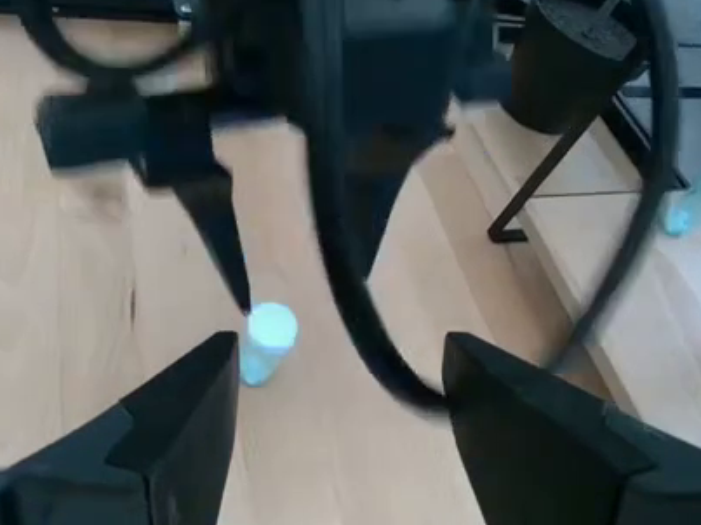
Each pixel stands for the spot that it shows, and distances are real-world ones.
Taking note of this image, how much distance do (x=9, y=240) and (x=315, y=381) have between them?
0.21 m

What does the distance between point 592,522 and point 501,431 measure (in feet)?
0.07

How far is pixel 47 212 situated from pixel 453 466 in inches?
12.01

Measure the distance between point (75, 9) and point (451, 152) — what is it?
1.142ft

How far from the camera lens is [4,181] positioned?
358mm

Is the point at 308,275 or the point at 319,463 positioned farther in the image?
the point at 308,275

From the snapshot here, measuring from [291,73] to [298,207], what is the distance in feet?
0.76

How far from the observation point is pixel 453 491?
338 mm

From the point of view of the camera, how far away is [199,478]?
7.9cm

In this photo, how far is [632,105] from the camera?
2.003ft

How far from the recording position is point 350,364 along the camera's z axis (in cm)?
36.4

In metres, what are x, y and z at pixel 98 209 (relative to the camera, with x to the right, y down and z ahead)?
(-0.173, -0.036, 0.370)

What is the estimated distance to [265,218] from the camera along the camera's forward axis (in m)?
0.41

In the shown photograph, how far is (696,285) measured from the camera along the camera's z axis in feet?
1.43

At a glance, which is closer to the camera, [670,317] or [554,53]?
[670,317]

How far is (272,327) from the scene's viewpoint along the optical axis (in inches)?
11.51

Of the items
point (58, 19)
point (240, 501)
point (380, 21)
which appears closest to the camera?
point (380, 21)

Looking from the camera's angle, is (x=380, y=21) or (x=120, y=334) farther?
(x=120, y=334)

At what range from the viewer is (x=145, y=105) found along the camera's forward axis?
17.6 cm

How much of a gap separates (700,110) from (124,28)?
2.56 m

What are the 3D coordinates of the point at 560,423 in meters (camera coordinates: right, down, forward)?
(0.026, 0.020, 0.073)

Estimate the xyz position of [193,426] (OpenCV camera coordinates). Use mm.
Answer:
(-21, 22, 74)

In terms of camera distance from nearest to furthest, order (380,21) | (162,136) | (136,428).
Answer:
1. (136,428)
2. (380,21)
3. (162,136)
